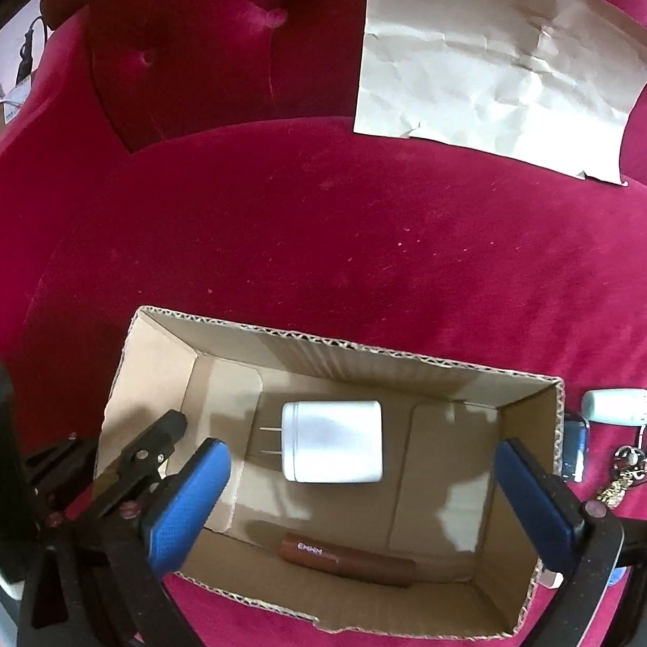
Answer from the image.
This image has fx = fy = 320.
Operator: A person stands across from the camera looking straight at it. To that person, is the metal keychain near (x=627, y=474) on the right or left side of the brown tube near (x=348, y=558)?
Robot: left
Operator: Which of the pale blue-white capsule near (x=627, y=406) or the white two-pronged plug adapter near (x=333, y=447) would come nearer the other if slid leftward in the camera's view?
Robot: the pale blue-white capsule
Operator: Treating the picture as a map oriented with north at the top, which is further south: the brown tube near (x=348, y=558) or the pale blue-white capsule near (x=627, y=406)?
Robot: the brown tube
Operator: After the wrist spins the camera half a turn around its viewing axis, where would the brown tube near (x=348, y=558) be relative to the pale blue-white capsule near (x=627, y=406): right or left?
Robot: right
